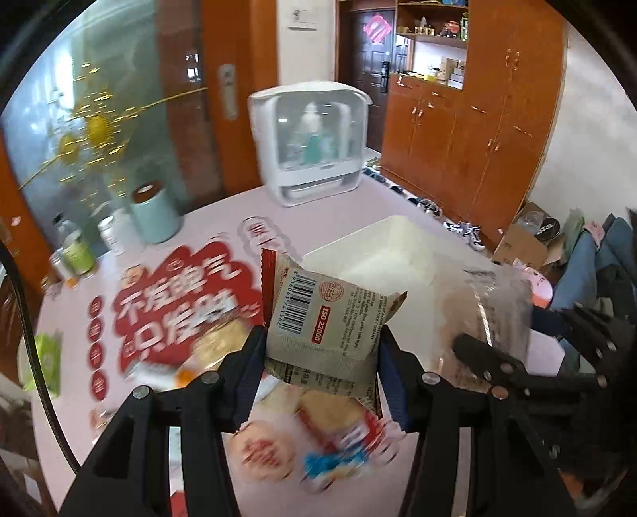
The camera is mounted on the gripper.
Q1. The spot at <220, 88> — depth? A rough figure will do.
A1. 45 cm

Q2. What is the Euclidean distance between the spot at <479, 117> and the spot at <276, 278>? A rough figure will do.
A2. 182 cm

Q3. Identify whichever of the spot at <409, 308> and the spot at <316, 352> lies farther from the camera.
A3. the spot at <409, 308>

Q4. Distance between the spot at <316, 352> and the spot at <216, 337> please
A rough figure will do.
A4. 28 cm

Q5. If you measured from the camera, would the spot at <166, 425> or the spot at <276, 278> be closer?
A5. the spot at <166, 425>

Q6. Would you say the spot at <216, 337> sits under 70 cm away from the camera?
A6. yes

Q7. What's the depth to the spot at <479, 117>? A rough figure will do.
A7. 113 cm

